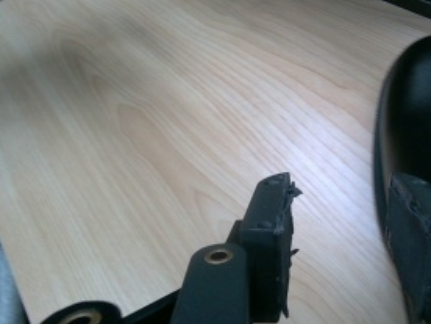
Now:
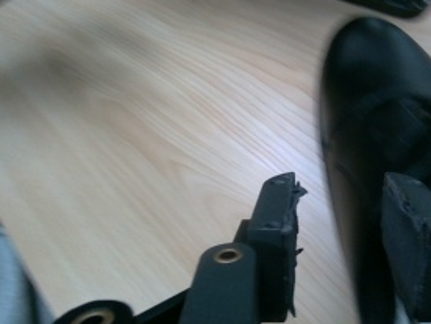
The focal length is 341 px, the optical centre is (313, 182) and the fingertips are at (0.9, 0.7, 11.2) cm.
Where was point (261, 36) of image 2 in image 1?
[306, 44]
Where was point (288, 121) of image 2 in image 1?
[334, 153]
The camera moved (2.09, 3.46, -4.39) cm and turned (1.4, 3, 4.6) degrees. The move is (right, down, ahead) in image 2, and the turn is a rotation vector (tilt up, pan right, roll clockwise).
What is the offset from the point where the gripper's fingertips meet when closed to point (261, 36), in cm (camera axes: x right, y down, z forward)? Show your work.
Same point in image 1: (306, 44)
Lens distortion: small
With the camera's turn undone = (306, 44) rotated by (-1.4, -3, -4.6) degrees = (278, 55)
Parallax in y = 55 − 36 = 19 px
Pixels from centre = 55 − 182 = -127 px
Depth = (focal length × move down − pixels from centre × move ahead) / parallax = (341 × 3.46 − (-127) × (-4.39)) / 19 = (1179.86 − 557.53) / 19 = 622.33 / 19 = 32.8 cm
Right of the camera = (x − centre x) × depth / focal length = (261 − 313) × 32.8 / 341 = -5.0 cm
Down from the camera = (y − centre y) × depth / focal length = (36 − 182) × 32.8 / 341 = -14.0 cm
From the fingertips = (right, down, depth) − fingertips = (-5.0, -14.0, 32.8) − (0.9, 0.7, 11.2) = (-5.9, -14.7, 21.6) cm
Between the fingers? no
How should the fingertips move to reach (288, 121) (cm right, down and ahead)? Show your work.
Same point in image 1: (334, 153)
Lens distortion: small
With the camera's turn undone = (334, 153) rotated by (-1.4, -3, -4.6) degrees = (314, 161)
Parallax in y = 161 − 121 = 40 px
Pixels from centre = 161 − 182 = -21 px
Depth = (focal length × move down − pixels from centre × move ahead) / parallax = (341 × 3.46 − (-21) × (-4.39)) / 40 = (1179.86 − 92.19) / 40 = 1087.67 / 40 = 27.2 cm
Right of the camera = (x − centre x) × depth / focal length = (288 − 313) × 27.2 / 341 = -2.0 cm
Down from the camera = (y − centre y) × depth / focal length = (121 − 182) × 27.2 / 341 = -4.9 cm
From the fingertips = (right, down, depth) − fingertips = (-2.0, -4.9, 27.2) − (0.9, 0.7, 11.2) = (-2.9, -5.6, 16.0) cm
Between the fingers? no
